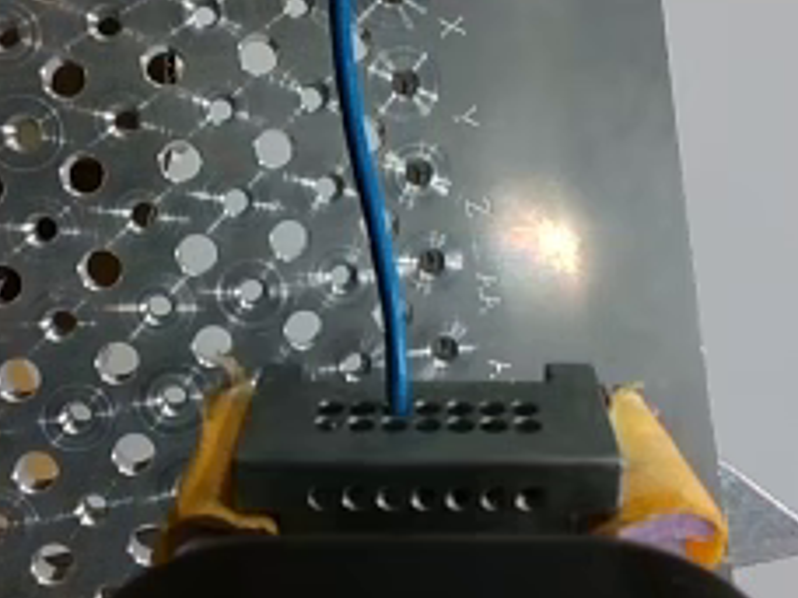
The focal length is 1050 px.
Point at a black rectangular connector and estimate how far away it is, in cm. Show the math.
Pixel: (502, 463)
Endpoints: (235, 453), (617, 448)
Span in pixels = sqrt((617 - 235)^2 + (453 - 448)^2) = 382 px
Physical span: about 3.9 cm
Distance from the camera = focal length * physical span / span in pixels = 1050 * 3.9 / 382 = 10.7 cm
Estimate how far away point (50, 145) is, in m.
0.217
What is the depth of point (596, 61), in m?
0.238
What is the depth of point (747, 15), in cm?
25.6
